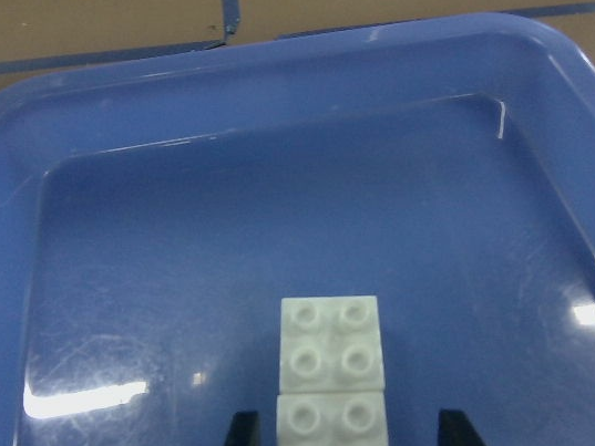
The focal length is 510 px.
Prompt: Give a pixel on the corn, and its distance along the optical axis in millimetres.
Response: Corn not found.

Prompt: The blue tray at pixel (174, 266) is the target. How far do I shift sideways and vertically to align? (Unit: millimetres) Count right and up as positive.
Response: [-65, 49]

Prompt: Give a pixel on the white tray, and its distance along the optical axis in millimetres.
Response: Not found.

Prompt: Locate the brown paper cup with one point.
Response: Brown paper cup not found.

